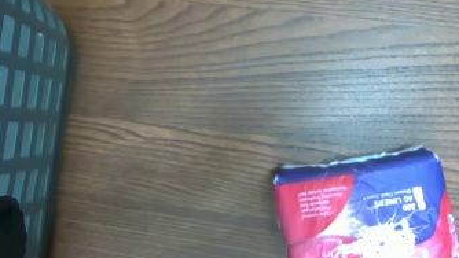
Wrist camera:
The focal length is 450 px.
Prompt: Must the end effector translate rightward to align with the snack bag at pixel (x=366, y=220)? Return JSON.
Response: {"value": true}

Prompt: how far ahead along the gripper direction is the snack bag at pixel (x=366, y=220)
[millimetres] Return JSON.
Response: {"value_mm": 184}

